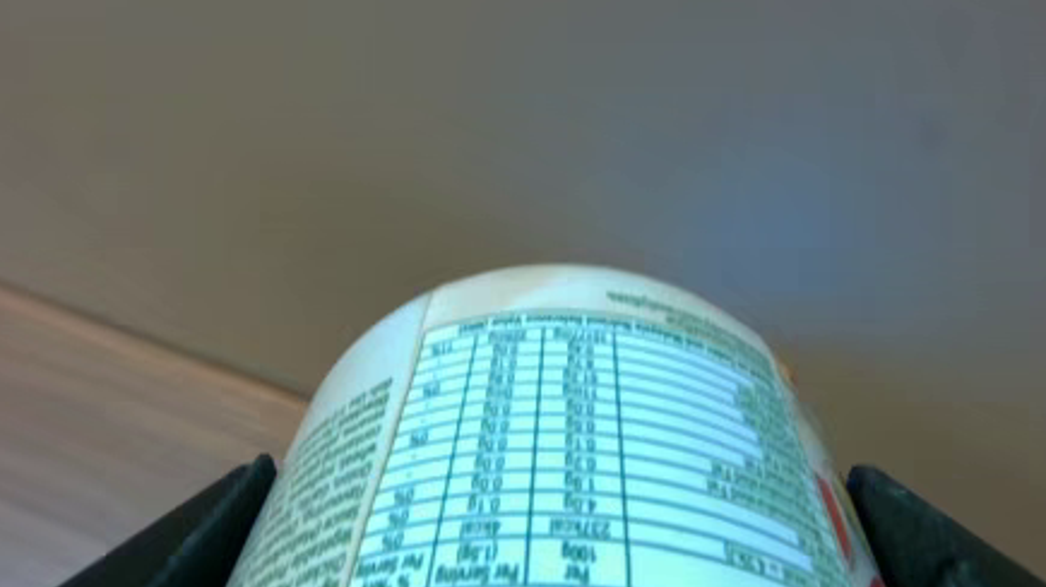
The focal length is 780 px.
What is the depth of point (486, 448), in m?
0.069
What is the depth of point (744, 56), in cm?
19.7
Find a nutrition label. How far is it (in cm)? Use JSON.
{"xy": [597, 516], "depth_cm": 6.3}
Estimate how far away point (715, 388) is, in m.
0.081
